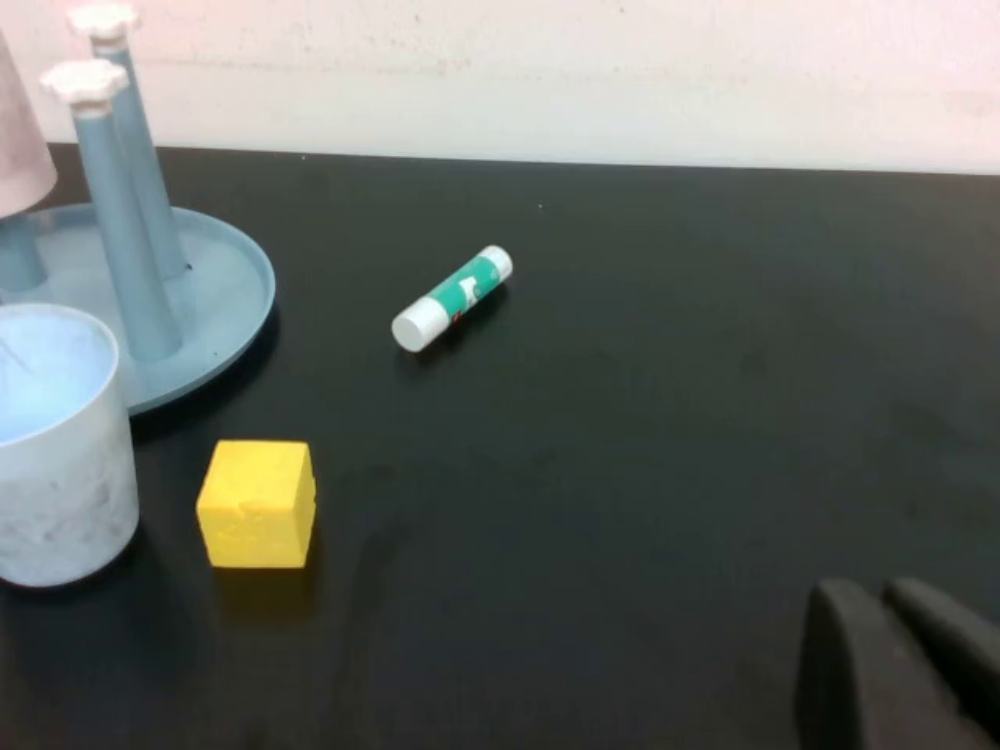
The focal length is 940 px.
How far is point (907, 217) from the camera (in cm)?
52.2
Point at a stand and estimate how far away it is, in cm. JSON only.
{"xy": [205, 299], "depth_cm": 43.8}
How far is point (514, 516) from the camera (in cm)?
35.0
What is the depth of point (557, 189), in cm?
53.2
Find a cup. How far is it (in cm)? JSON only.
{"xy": [55, 446], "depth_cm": 28.5}
